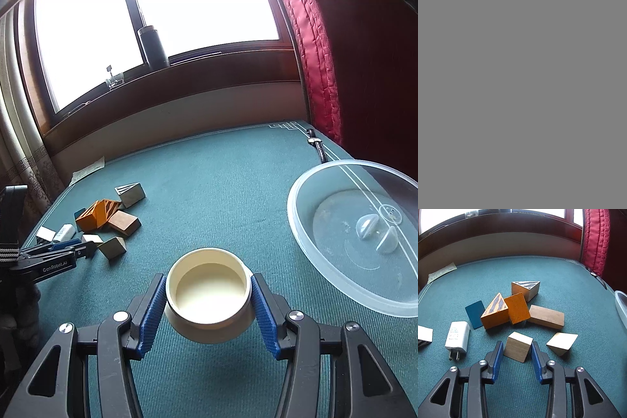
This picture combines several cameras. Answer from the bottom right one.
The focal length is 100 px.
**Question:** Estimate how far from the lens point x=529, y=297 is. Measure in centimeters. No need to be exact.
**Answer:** About 18 cm

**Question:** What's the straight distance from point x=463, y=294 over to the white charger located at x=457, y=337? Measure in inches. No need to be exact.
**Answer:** About 5 in

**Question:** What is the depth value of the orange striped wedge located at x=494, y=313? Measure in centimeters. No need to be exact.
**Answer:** About 13 cm

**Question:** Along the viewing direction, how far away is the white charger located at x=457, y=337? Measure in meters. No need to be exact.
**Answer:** About 0.11 m

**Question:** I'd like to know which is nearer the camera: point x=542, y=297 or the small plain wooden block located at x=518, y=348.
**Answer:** The small plain wooden block located at x=518, y=348

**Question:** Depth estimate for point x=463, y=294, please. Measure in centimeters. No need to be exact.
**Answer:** About 20 cm

